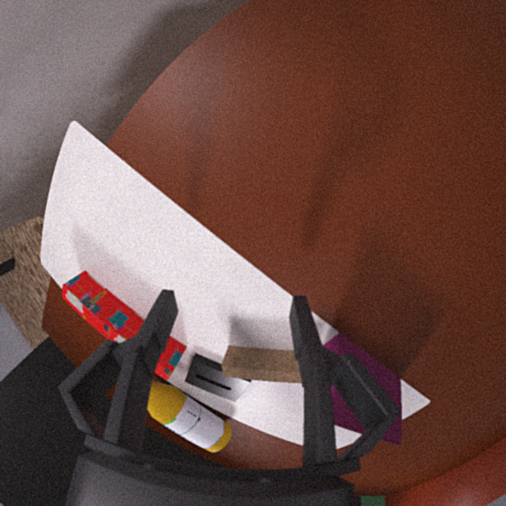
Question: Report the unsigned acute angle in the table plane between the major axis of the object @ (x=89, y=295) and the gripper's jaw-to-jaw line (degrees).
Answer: 30

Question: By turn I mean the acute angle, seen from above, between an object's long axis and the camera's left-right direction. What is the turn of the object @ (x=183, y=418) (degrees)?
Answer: 50

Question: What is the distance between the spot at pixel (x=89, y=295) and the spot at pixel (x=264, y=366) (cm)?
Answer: 18.5

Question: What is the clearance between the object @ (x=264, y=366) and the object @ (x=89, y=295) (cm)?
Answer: 4.5

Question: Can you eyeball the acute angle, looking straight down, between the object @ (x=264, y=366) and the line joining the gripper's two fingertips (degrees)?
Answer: 4

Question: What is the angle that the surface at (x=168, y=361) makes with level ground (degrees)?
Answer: 90

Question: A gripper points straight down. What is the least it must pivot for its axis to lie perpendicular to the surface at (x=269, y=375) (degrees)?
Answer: 1

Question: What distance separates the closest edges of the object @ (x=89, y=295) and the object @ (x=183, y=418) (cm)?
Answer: 5.1

